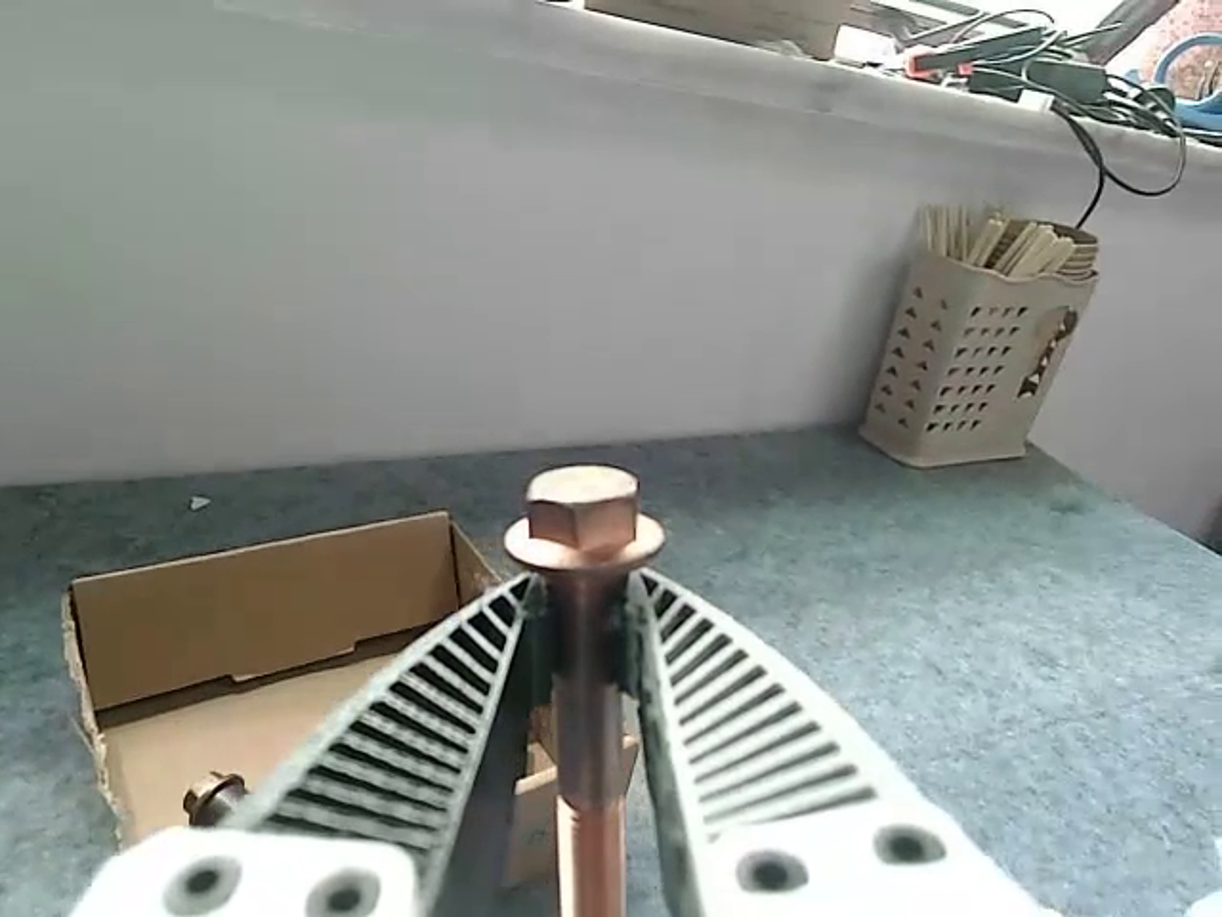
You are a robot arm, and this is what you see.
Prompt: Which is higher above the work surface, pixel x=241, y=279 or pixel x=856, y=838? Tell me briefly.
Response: Pixel x=856, y=838 is higher.

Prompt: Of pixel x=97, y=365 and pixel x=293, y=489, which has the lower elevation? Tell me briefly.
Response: It's pixel x=293, y=489.

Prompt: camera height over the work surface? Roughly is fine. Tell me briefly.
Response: It's 11 in up.

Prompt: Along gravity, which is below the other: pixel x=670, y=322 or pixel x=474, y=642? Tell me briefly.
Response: It's pixel x=670, y=322.

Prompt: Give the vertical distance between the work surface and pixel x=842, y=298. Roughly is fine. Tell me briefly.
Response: Its height is 4 in.

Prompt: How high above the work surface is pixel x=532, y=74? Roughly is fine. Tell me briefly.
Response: Its height is 9 in.

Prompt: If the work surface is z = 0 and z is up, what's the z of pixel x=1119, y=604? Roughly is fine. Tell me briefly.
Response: It's 0 in up.

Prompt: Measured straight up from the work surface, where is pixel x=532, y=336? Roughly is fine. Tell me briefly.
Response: Its height is 3 in.

